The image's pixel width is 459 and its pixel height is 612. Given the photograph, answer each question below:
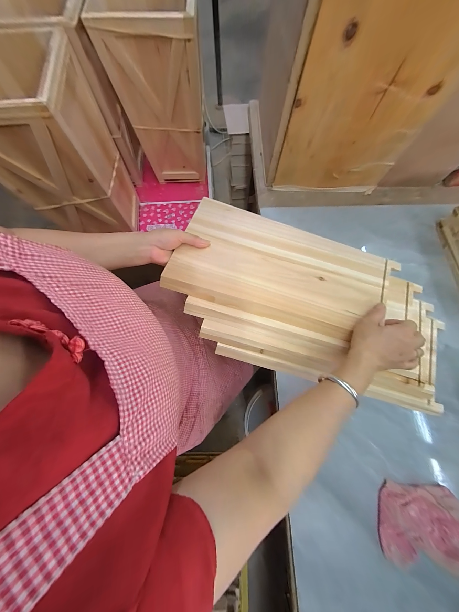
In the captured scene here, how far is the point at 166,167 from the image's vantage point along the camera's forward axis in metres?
0.79

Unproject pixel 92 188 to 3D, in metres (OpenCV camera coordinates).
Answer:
(-0.373, -0.320, 0.528)

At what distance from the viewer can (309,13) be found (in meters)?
0.28

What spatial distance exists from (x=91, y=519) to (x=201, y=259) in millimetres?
368

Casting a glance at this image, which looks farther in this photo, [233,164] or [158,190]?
[233,164]

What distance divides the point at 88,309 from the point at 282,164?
1.758ft

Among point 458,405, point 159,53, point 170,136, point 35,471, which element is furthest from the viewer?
point 170,136

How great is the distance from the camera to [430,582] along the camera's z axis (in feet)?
1.01

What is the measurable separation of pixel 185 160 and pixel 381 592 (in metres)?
1.20

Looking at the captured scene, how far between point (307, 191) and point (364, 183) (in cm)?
14.8

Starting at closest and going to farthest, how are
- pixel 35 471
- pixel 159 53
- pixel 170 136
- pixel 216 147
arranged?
1. pixel 35 471
2. pixel 159 53
3. pixel 170 136
4. pixel 216 147

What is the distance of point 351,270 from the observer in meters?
0.40

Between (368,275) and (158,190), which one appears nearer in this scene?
(368,275)

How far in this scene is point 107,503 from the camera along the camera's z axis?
120mm

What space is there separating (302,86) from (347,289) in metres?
0.38

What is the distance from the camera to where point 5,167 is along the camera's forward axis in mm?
450

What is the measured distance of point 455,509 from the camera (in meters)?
0.33

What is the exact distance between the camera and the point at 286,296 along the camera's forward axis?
38.3cm

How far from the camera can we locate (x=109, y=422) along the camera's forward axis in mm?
138

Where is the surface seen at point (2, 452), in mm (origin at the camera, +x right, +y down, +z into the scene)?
(-112, 72, 96)

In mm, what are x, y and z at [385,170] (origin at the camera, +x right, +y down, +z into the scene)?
(393, -343, 492)

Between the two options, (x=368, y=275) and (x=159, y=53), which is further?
(x=159, y=53)

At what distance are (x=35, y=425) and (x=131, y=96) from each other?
847mm
